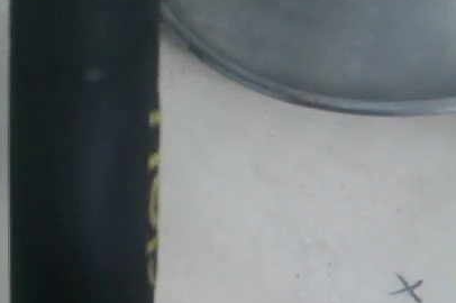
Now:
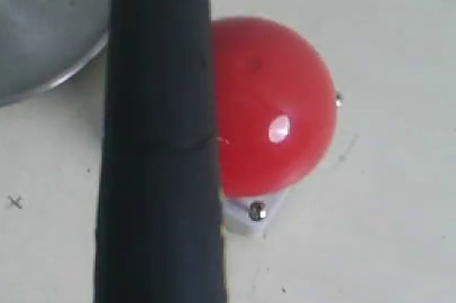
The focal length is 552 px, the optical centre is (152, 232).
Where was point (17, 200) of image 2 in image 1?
[414, 285]
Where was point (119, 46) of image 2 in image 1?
moved
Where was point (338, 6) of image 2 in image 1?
out of view
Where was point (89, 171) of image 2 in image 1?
out of view
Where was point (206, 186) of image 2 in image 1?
moved
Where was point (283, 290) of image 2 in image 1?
out of view
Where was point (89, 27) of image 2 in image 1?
out of view
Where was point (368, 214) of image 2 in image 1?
out of view
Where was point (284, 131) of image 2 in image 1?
out of view
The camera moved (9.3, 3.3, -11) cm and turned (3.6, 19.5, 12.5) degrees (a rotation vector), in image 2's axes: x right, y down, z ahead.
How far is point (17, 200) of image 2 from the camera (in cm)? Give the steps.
Same point in image 1: (414, 285)
Lens distortion: small
With the camera's turn undone = (414, 285) rotated by (-3.6, -19.5, -12.5) degrees = (219, 280)
Parallax in x = 219 − 17 = 202 px
Pixels from centre = 219 − 152 = 67 px
Depth = (focal length × move right − pixels from centre × move ahead) ÷ parallax = (552 × 9.3 − 67 × (-11)) ÷ 202 = (5133.6 − (-737)) ÷ 202 = 5870.6 ÷ 202 = 29.1 cm
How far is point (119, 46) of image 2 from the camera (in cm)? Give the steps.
Same point in image 1: it moved, so can't triangulate
Depth ≈ 9.5 cm
